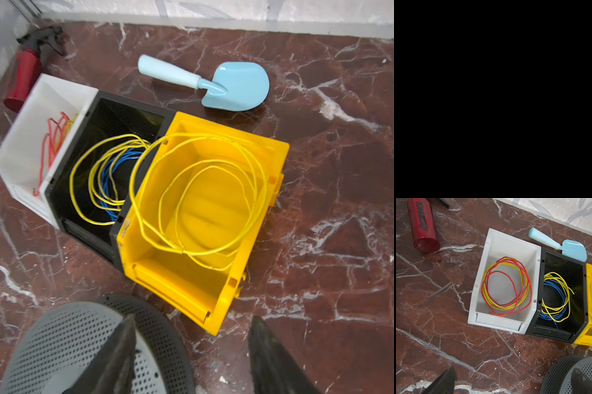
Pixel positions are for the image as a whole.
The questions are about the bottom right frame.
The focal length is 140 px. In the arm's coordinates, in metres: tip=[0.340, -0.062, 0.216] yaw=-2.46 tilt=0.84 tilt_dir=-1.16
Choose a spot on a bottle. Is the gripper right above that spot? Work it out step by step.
Bottle: at (421, 221)
Where the gripper would land: (482, 360)
Offset right in the picture ≈ -0.144 m
Offset up in the picture ≈ 0.251 m
Picture right, in the arm's axes = (cos(yaw), sin(yaw)) = (cos(-2.46), sin(-2.46)) = (-0.777, -0.630)
Picture up, in the arm's axes = (-sin(yaw), cos(yaw)) = (0.630, -0.777)
Move = offset right × picture right + offset up × picture up = -0.144 × (-0.777, -0.630) + 0.251 × (0.630, -0.777) = (0.270, -0.104) m
New position = tip + move = (0.340, -0.062) + (0.270, -0.104) = (0.610, -0.166) m
Length of the move = √(0.270² + (-0.104)²) = 0.289 m
Lined up (within 0.02 m)? 0.289 ≥ 0.02, so no
